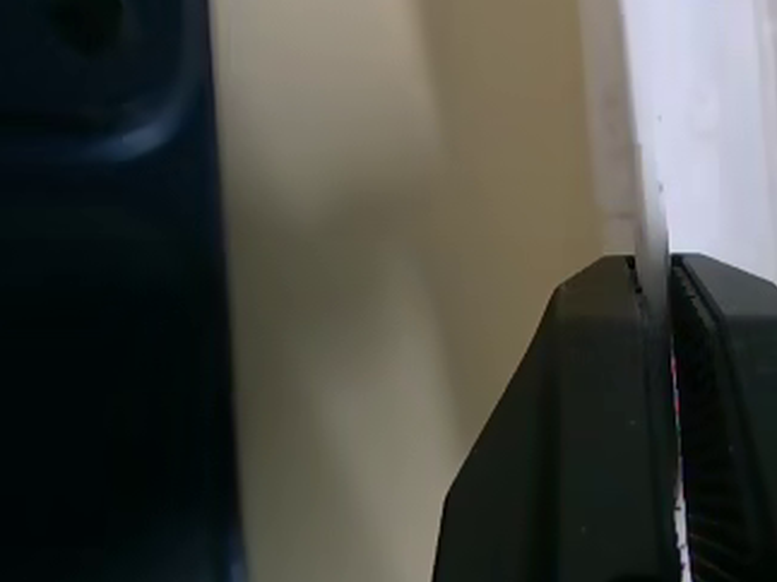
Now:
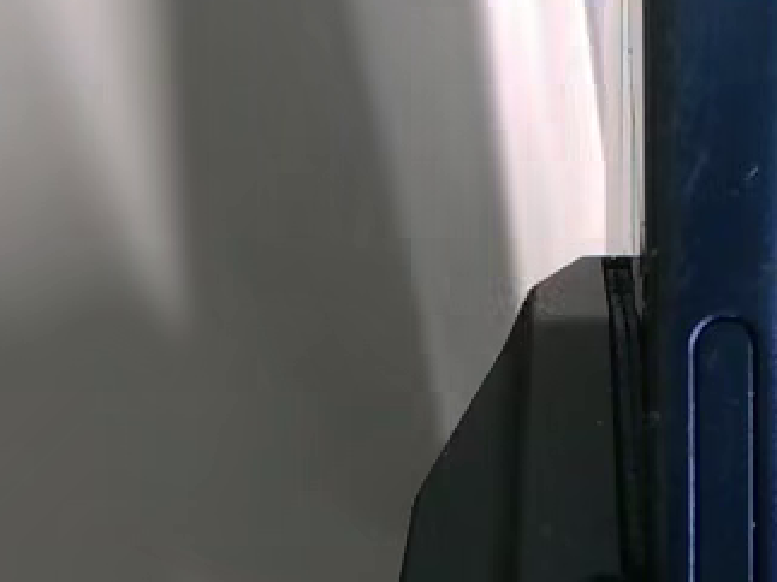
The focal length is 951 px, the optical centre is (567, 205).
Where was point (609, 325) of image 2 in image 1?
on the gripper
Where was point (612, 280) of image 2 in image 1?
on the gripper
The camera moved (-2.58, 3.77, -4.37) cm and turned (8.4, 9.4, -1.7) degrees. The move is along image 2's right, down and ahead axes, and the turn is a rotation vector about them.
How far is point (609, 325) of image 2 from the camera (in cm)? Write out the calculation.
Match in image 1: it moves with the camera, so can't triangulate
Estimated depth: about 7.7 cm
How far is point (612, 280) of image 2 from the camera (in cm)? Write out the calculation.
Match in image 1: it moves with the camera, so can't triangulate
Estimated depth: about 8.6 cm
